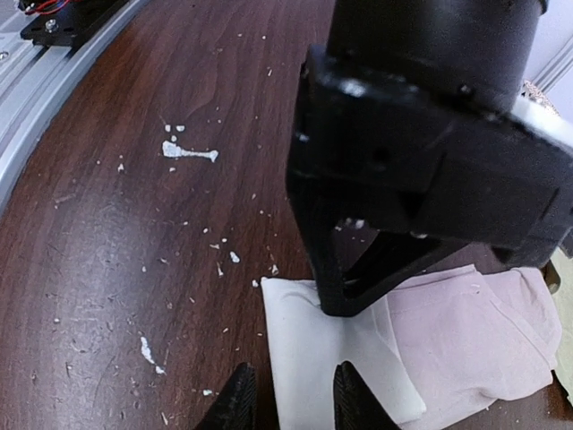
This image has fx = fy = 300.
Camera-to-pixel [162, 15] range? 22.2 cm
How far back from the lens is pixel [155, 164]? 14.8 cm
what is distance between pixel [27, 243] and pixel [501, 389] 27.2 cm
